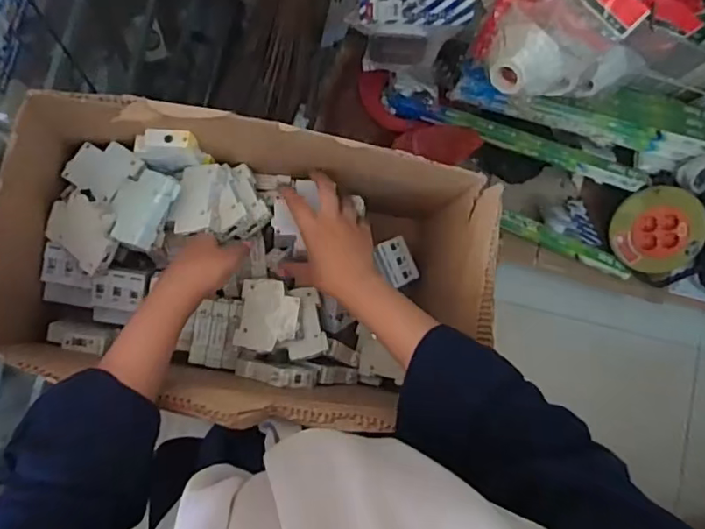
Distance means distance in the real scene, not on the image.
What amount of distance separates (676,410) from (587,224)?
2.374 ft

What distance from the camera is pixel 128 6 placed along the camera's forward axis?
104.0 centimetres

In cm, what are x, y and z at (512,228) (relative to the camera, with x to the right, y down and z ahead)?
(38.4, -8.8, 135.6)

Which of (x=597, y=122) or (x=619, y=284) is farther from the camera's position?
(x=619, y=284)

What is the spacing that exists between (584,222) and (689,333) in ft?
1.767

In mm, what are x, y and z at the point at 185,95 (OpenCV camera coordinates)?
(-376, -380, 1222)

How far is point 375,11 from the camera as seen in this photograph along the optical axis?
2.451 feet

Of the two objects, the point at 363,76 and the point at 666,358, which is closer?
the point at 363,76

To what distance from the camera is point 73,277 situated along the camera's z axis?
0.572 meters

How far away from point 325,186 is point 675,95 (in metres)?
1.191

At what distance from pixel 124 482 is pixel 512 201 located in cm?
125.8

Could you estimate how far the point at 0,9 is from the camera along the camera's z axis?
497 millimetres

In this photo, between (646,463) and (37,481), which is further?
(646,463)

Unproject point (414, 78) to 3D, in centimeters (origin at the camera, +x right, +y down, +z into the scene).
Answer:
(13.5, -40.8, 122.1)

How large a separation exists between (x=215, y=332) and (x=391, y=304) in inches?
8.67

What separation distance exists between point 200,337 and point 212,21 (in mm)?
950

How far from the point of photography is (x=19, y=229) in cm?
50.8

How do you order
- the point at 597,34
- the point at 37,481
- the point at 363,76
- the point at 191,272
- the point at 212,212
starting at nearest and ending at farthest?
the point at 37,481 < the point at 191,272 < the point at 212,212 < the point at 597,34 < the point at 363,76

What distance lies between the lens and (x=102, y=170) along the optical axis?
0.580 meters

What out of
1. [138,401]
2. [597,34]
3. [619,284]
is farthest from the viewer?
[619,284]

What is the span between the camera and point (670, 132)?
134.0 centimetres

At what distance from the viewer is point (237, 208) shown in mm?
569

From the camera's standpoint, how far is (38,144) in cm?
50.3
